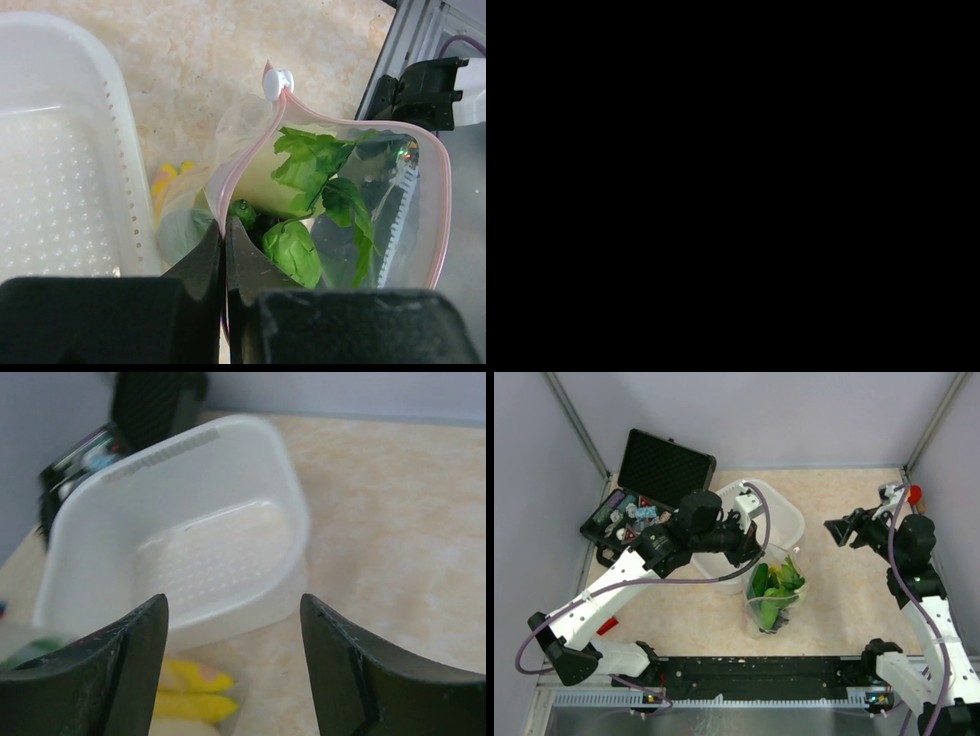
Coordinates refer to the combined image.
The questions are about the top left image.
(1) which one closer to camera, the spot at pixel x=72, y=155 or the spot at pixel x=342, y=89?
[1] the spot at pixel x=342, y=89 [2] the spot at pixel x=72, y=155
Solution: [2]
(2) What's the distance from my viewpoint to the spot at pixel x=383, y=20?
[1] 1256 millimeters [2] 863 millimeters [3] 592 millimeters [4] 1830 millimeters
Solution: [3]
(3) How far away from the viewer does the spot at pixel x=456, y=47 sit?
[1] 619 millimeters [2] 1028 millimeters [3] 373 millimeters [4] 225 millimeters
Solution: [1]
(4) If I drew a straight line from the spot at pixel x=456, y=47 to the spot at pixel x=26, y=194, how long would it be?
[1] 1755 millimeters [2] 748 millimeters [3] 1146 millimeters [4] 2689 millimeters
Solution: [2]
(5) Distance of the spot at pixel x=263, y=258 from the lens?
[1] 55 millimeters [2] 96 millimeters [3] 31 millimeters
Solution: [2]
